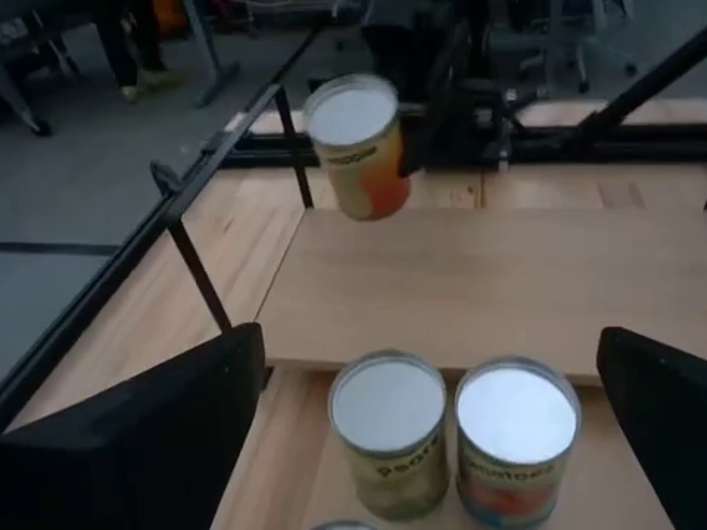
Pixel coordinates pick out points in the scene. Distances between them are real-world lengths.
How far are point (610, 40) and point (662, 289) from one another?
3252mm

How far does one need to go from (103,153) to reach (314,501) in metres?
3.093

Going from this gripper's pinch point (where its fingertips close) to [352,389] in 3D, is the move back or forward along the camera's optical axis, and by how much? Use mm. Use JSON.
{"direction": "forward", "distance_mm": 176}

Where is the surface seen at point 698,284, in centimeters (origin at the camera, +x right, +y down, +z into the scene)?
(28.2, 1.6, 36.2)

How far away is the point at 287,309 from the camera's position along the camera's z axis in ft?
1.355

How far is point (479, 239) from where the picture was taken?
17.44 inches

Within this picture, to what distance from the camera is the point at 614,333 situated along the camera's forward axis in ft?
0.325

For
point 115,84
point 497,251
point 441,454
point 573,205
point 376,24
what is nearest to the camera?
point 441,454

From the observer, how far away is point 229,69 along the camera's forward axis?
366.5 centimetres

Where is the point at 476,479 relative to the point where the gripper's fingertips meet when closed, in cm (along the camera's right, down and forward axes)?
(4.9, 10.2, 15.6)

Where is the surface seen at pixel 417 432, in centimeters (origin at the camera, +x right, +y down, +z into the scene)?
(3.5, 9.0, 25.4)

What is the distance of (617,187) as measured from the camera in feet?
1.802

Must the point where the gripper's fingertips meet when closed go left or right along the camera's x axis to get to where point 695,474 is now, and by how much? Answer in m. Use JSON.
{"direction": "right", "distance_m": 0.037}

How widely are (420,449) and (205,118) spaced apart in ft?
10.580

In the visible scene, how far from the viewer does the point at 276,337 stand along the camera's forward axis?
1.287ft

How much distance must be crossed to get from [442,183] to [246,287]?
27.9 cm

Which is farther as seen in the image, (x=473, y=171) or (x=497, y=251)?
(x=473, y=171)

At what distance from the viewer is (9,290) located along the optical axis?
204.0cm

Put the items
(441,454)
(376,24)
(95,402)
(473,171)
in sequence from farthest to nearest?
(473,171) → (376,24) → (441,454) → (95,402)

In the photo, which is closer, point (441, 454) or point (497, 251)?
point (441, 454)

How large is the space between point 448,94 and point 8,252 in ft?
8.153

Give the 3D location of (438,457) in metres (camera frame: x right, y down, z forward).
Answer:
(0.050, 0.113, 0.275)

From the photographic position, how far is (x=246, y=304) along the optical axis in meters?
0.493

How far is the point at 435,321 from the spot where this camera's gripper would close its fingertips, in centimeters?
27.4

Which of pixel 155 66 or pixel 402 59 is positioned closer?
pixel 402 59

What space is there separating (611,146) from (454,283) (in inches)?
14.00

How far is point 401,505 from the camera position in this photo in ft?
0.947
